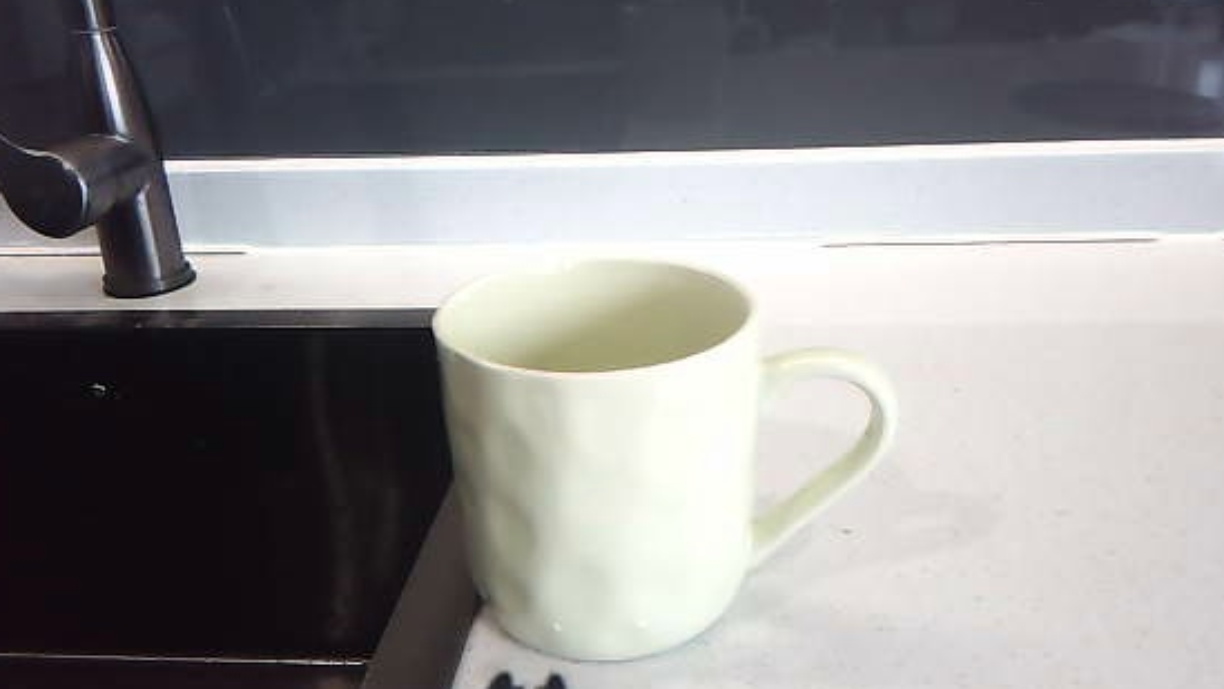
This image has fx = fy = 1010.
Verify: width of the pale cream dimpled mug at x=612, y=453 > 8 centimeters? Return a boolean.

true

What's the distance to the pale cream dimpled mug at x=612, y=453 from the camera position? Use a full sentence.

The range from the camera to the pale cream dimpled mug at x=612, y=453 is 25.6 centimeters.

